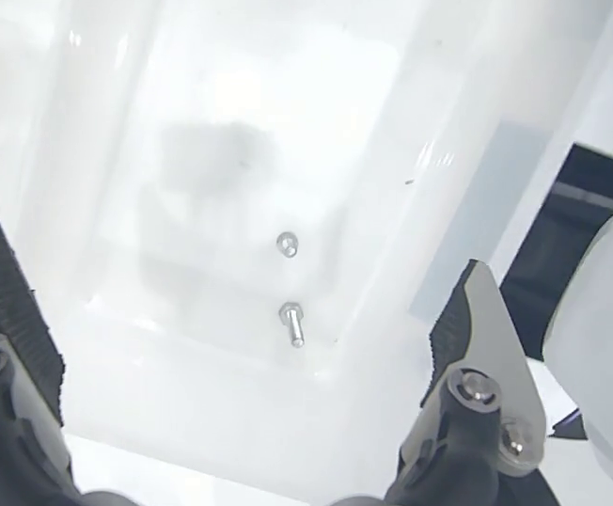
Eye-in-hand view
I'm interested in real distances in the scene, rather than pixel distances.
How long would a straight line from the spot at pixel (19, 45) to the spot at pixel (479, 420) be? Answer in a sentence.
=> The distance from the spot at pixel (19, 45) to the spot at pixel (479, 420) is 27.7 centimeters.
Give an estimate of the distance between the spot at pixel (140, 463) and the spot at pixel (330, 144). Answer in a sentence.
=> The distance from the spot at pixel (140, 463) to the spot at pixel (330, 144) is 25.5 centimeters.
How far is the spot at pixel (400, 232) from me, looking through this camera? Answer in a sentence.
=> The camera is separated from the spot at pixel (400, 232) by 29.2 centimeters.
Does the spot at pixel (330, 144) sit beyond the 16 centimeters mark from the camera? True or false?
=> true
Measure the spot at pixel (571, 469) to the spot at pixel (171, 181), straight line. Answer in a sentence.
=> A straight line from the spot at pixel (571, 469) to the spot at pixel (171, 181) would be 139.7 centimeters long.
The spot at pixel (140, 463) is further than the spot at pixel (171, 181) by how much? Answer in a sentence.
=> The depth offset of the spot at pixel (140, 463) relative to the spot at pixel (171, 181) is 4.9 centimeters.
